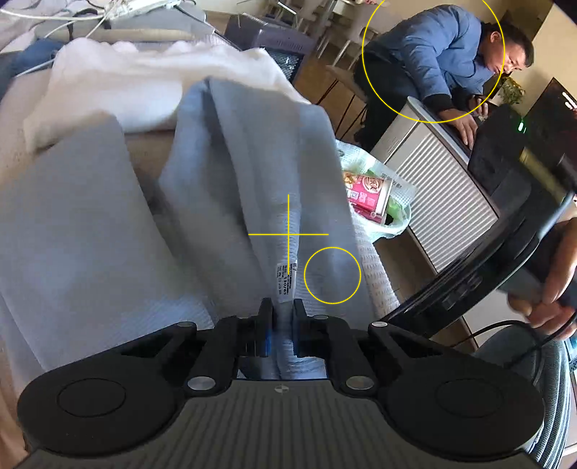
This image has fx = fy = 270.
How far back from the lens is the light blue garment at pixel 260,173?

16 cm.

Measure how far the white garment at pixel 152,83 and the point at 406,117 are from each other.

64 cm.

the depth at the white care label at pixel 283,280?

15 cm.

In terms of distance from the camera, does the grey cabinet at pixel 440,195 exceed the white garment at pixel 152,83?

Yes.

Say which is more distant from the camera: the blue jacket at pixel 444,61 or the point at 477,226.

The blue jacket at pixel 444,61.

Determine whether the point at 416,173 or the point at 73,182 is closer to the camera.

The point at 73,182.

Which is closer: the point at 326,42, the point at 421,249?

The point at 421,249.

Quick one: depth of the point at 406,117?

62 cm.

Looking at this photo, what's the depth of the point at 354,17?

170 cm.

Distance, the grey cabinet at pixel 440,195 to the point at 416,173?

9 cm.

